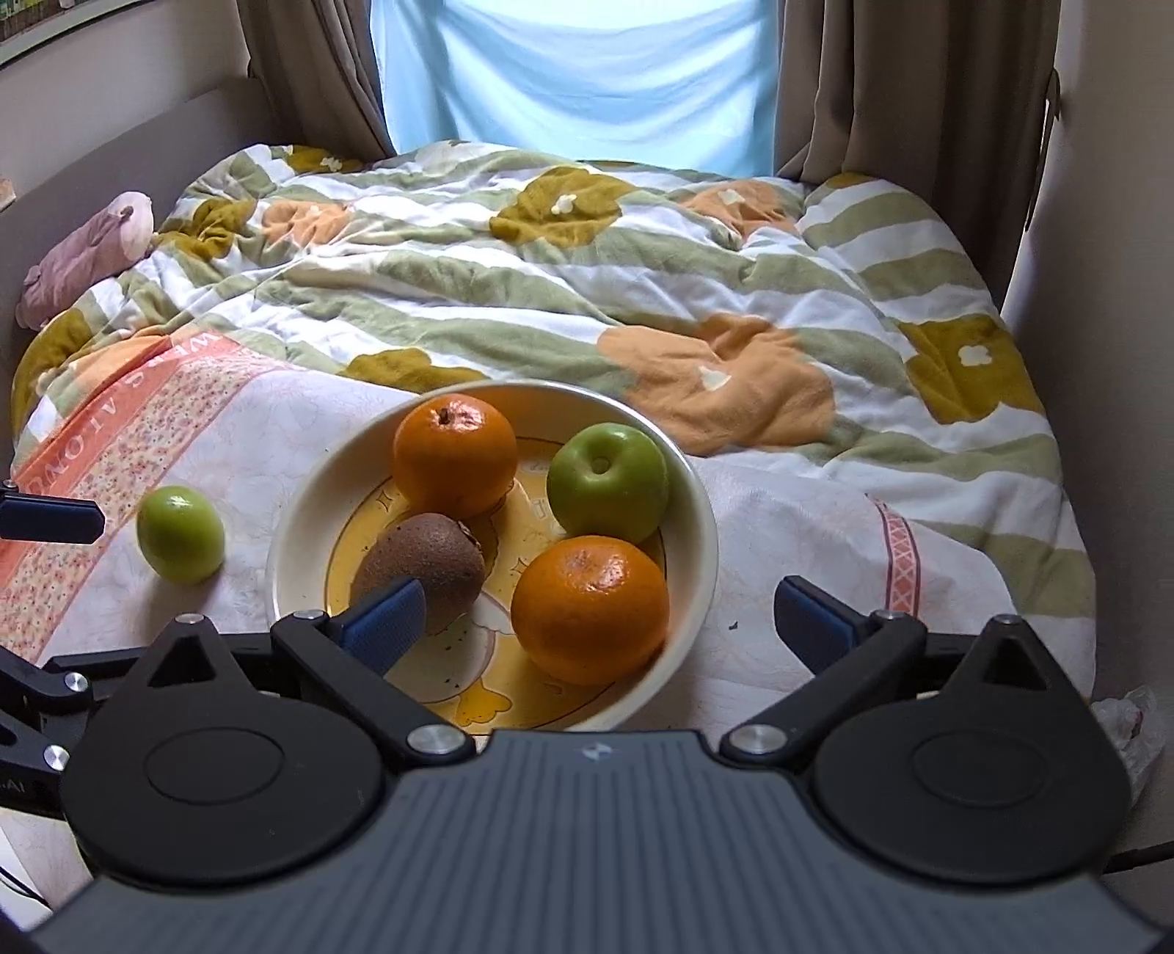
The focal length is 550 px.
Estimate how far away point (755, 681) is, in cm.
20.7
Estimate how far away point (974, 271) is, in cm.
69.8
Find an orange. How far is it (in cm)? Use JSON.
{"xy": [588, 610], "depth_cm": 18.1}
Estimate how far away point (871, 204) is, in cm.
80.0
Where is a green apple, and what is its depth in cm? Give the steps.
Position in the image: (609, 475)
Edge pixels: (548, 473), (668, 489)
Apparent span = √((668 − 548)² + (489 − 473)²) = 121 px
Physical span ≈ 5.1 cm
Distance from the camera = focal length × physical span / apparent span = 550 × 5.1 / 121 = 23.2 cm
